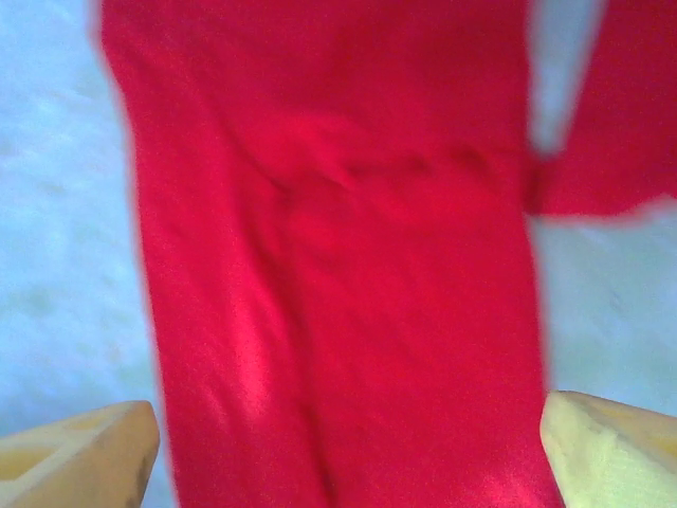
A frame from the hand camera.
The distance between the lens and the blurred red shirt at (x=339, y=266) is 231 millimeters.
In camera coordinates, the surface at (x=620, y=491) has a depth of 69 millimeters.
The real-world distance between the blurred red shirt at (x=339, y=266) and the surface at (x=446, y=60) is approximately 122 millimeters.
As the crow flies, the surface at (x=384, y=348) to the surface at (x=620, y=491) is 159 millimeters.
